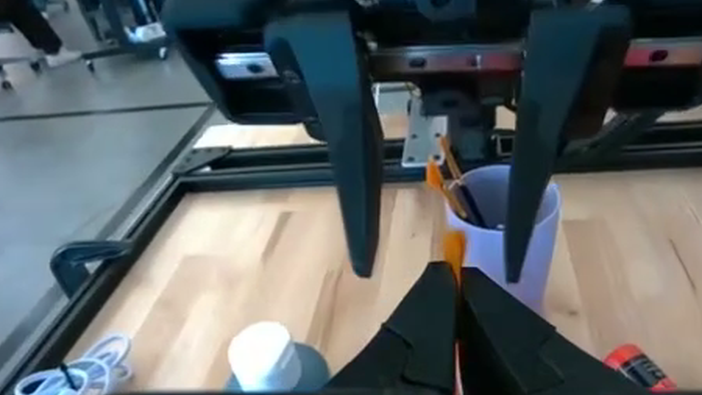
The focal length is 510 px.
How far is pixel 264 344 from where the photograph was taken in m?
0.22

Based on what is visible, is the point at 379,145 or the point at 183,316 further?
the point at 183,316

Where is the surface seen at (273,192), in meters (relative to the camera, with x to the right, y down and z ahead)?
(-0.091, -0.006, 0.626)

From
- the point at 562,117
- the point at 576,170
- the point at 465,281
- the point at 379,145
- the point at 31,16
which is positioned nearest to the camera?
the point at 465,281

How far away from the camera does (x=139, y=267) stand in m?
0.56

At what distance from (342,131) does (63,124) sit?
3620 mm

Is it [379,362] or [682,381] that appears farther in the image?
[682,381]

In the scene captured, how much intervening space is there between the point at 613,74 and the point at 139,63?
4356mm

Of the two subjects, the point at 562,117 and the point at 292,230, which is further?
the point at 292,230

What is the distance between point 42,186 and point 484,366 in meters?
3.00

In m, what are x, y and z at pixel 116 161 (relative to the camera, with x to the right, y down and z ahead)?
(-1.206, -0.186, 2.757)

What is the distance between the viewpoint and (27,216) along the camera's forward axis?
244.2 centimetres

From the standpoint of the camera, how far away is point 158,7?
4204mm

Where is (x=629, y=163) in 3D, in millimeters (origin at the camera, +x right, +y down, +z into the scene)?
(311, -38, 532)

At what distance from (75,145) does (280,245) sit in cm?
288.0

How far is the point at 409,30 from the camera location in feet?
0.56

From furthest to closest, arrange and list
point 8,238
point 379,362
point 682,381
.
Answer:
point 8,238 → point 682,381 → point 379,362

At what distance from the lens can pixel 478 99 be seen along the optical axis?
7.56 inches

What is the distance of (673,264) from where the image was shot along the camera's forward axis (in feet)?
1.36

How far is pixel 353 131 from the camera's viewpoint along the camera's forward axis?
0.15 m

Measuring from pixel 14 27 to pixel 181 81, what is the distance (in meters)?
1.32

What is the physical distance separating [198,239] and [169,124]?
265.3cm

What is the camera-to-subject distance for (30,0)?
3795 millimetres
